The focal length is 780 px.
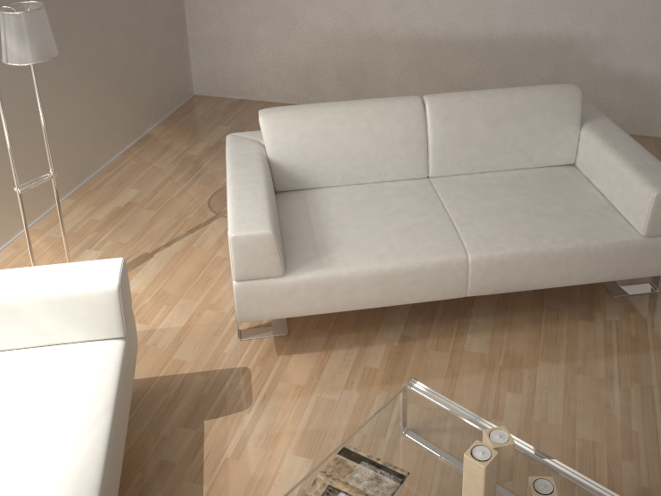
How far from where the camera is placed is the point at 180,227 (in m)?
3.98

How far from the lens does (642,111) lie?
15.2 ft

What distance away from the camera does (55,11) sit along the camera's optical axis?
3.87 m

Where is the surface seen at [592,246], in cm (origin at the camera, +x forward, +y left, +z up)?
(305, -101, 1)

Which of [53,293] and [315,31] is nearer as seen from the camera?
[53,293]

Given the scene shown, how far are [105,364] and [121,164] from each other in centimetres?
227

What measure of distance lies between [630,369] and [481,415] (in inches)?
24.5

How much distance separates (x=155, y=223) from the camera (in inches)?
158

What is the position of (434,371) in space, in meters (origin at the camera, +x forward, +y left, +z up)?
(3.05, -0.39, -0.45)

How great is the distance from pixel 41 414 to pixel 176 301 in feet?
3.72

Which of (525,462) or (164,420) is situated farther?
(164,420)

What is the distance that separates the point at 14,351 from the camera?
2.62 metres

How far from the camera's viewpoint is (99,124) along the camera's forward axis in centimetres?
444

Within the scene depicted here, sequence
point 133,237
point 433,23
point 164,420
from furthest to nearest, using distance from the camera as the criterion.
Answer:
point 433,23 > point 133,237 > point 164,420

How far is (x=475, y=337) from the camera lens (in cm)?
320

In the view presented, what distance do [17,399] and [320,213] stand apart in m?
1.34

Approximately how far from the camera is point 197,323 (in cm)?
334

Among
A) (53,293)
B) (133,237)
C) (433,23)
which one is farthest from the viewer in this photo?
(433,23)

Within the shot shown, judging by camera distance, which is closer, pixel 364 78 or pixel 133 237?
pixel 133 237

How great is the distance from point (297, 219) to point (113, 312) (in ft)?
2.94

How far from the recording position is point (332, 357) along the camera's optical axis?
314 cm

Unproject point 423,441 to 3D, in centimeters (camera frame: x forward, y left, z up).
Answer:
(244, -27, -55)

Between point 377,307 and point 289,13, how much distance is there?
2.60 metres
